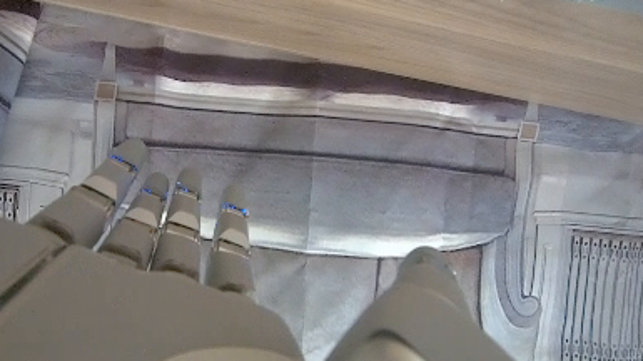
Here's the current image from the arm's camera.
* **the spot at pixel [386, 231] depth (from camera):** 22.1 in.
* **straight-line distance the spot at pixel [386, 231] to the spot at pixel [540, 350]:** 12.3 in.
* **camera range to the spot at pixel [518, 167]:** 25.1 in.
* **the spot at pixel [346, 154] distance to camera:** 21.6 in.
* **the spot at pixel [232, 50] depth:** 20.2 in.
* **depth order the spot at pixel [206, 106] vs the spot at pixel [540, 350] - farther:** The spot at pixel [540, 350].
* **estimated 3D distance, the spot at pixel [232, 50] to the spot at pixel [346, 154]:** 8.3 in.
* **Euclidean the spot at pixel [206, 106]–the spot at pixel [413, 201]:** 12.8 in.
